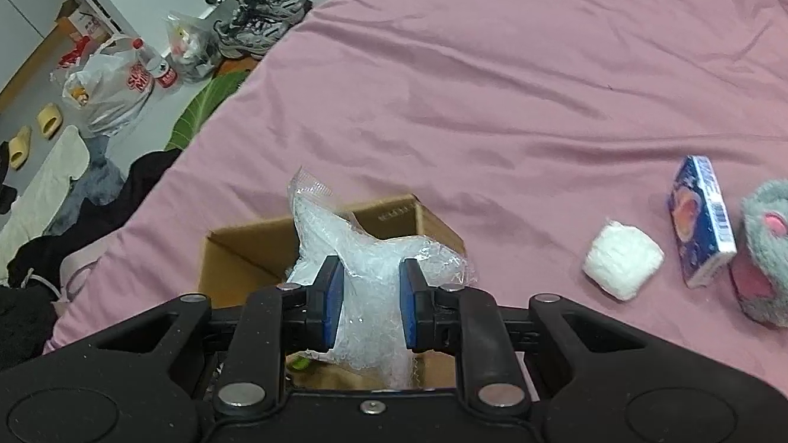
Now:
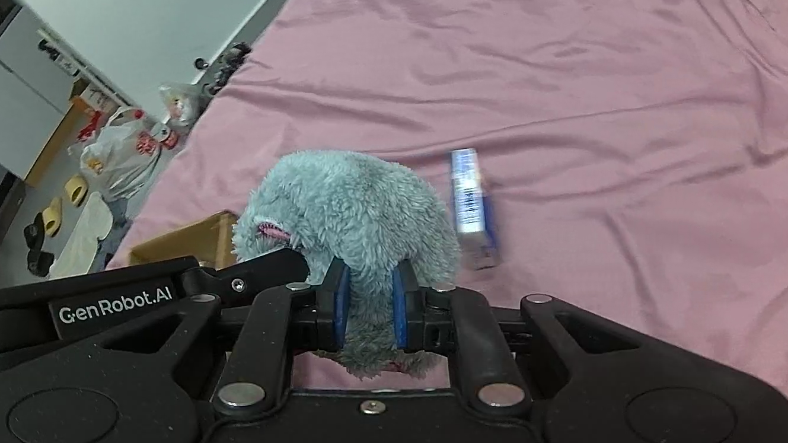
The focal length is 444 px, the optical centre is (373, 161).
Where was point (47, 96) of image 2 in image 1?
[28, 15]
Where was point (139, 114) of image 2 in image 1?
[138, 44]
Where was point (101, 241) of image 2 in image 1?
[73, 182]
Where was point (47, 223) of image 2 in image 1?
[13, 155]
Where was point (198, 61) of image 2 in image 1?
out of view
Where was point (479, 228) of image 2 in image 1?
[733, 244]
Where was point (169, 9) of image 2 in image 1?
out of view
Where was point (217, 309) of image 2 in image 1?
on the gripper
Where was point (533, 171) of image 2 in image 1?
[729, 186]
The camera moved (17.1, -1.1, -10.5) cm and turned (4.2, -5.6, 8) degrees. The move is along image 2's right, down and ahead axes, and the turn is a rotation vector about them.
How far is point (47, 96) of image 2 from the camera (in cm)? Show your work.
Same point in image 1: (28, 15)
Lens distortion: too large to triangulate
Estimated depth: about 204.5 cm
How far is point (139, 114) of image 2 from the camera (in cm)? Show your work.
Same point in image 1: (138, 44)
Lens distortion: too large to triangulate
Estimated depth: about 132.6 cm
